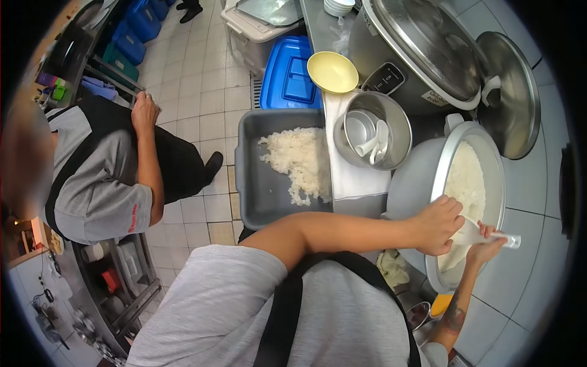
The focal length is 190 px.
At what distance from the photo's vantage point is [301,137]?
2.331ft

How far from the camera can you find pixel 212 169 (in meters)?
1.309

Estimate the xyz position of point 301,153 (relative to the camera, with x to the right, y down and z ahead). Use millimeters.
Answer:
(58, -146, 726)

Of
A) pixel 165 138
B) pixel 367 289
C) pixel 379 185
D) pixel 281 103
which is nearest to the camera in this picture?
pixel 367 289

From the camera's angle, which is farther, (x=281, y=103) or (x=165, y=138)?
(x=281, y=103)

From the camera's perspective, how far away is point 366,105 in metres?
0.472

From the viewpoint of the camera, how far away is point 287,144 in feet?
2.356

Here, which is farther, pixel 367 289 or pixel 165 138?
pixel 165 138

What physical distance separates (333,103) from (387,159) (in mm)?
230

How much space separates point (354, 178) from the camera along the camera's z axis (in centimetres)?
51.4

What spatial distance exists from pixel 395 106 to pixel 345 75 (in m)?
0.181

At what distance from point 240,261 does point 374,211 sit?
0.492m

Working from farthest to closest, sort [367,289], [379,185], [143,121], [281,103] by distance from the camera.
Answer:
[281,103]
[379,185]
[143,121]
[367,289]

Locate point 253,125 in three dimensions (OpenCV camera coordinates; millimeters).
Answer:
(-108, -217, 595)

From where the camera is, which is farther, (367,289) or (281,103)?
(281,103)

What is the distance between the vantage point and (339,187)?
513mm

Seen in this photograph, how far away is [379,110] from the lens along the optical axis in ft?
1.552

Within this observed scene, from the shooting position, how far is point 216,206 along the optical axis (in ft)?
4.402

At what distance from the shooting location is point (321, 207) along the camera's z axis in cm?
77.4

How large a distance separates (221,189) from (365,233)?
1.199m

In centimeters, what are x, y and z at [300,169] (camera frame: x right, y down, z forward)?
(5.7, -8.7, 75.8)

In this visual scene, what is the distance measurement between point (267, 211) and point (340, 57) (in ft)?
2.031

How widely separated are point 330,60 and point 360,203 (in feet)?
1.450
